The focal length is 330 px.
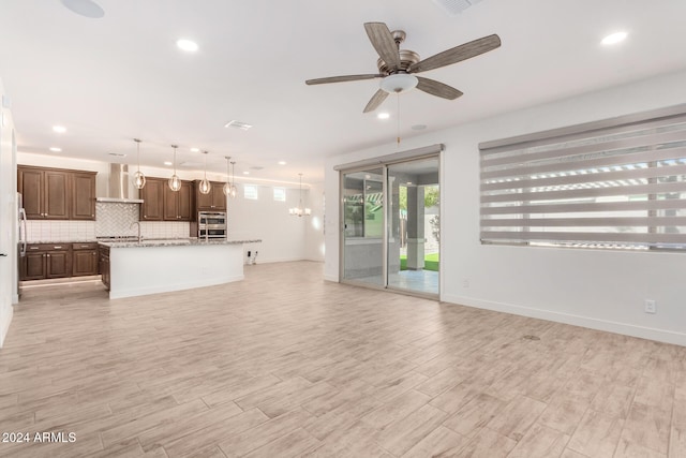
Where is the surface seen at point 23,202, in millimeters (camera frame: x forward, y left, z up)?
(6801, 6620, 554)

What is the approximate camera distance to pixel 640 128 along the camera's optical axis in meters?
3.68

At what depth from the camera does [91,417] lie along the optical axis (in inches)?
84.0

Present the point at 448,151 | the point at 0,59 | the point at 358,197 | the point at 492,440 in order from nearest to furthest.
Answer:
the point at 492,440 → the point at 0,59 → the point at 448,151 → the point at 358,197

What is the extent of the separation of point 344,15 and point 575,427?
3.20 meters

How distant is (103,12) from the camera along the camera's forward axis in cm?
243

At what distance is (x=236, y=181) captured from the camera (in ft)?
35.1

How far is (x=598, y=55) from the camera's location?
3.06 metres

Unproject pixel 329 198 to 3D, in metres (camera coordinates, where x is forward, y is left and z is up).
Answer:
(7.61, 0.31, 0.69)

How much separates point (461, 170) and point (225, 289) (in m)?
4.94

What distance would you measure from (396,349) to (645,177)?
132 inches

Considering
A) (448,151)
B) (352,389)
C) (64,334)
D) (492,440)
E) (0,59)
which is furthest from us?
(448,151)

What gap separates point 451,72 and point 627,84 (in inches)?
83.9

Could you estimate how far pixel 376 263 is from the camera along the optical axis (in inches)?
266

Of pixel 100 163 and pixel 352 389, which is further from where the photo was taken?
pixel 100 163

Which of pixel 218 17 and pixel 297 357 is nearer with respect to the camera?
pixel 218 17

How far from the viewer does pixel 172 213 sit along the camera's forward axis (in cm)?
884

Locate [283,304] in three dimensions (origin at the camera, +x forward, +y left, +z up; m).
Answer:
(5.32, 0.96, -1.22)

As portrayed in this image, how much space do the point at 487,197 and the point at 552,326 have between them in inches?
76.2

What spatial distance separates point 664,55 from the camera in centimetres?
309

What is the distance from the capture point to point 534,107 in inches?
174

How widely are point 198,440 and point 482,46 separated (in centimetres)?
304

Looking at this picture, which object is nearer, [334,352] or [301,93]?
[334,352]
